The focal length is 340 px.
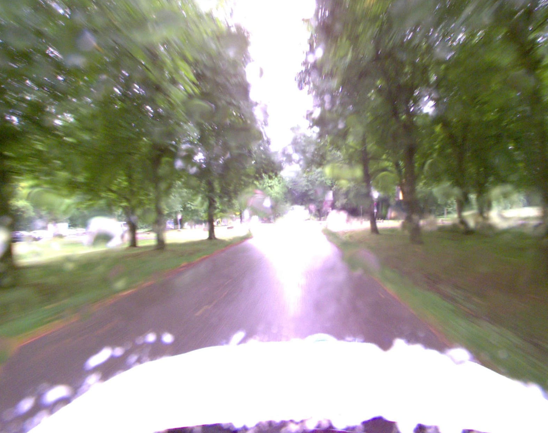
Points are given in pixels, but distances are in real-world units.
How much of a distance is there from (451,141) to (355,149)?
730cm

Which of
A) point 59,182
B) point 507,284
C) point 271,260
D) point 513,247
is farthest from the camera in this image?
point 59,182

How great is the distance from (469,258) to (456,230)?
14658 millimetres

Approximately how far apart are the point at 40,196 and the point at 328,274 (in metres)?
17.1

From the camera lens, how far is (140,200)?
27.4 metres

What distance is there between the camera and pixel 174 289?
761cm

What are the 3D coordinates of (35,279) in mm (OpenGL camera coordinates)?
(-7125, -1860, -10821)

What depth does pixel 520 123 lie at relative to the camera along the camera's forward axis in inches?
681

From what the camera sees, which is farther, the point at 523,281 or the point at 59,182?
the point at 59,182

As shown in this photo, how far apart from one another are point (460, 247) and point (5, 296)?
1450 cm

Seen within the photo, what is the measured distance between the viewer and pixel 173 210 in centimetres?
5875

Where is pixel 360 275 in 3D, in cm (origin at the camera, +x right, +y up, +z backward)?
(220, -146, -841)

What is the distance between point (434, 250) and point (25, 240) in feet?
179

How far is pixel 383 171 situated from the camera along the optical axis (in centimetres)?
3645

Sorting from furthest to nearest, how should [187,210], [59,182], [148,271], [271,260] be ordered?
[187,210]
[59,182]
[271,260]
[148,271]

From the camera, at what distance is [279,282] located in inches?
304

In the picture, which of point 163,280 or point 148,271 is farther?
point 148,271

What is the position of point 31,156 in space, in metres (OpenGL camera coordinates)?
(-6.36, 1.58, -9.49)

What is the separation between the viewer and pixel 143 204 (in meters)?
27.5

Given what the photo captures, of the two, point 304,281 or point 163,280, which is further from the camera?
point 163,280

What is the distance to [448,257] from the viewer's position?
1119cm

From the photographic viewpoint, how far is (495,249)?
40.6ft

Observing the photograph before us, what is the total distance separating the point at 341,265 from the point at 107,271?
759cm
